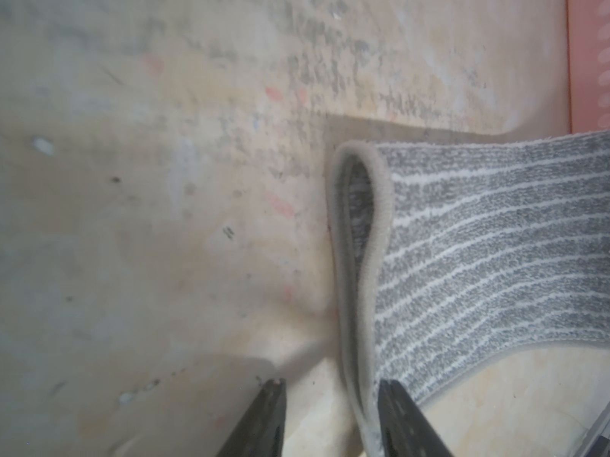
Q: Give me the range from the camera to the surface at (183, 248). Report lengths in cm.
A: 7.7
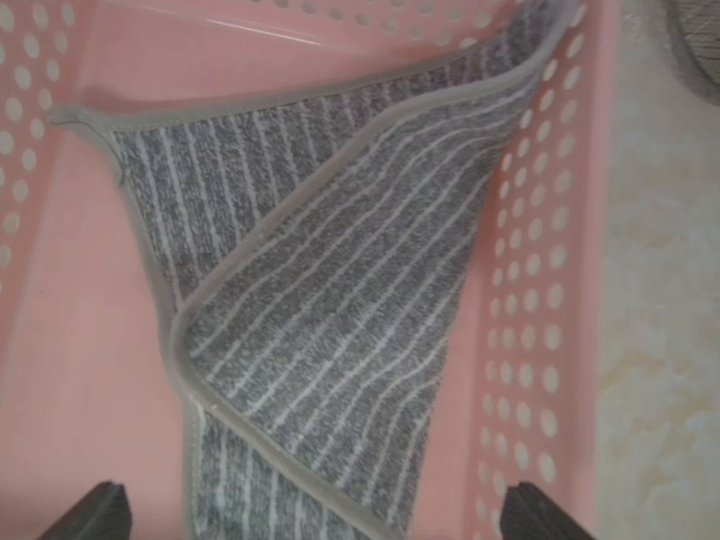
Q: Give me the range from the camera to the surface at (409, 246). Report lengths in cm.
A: 20.6
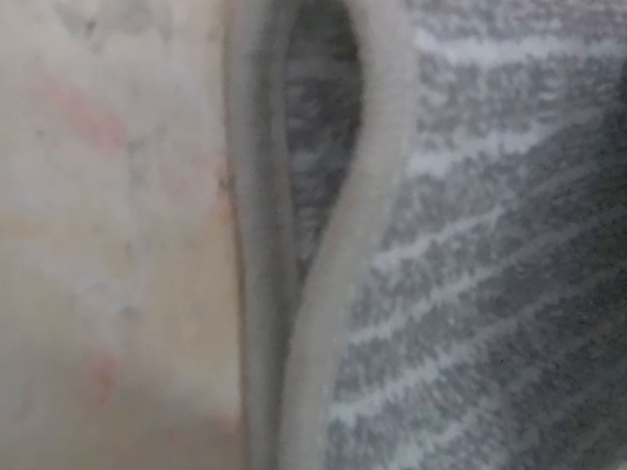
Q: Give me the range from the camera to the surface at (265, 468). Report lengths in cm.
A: 9.5
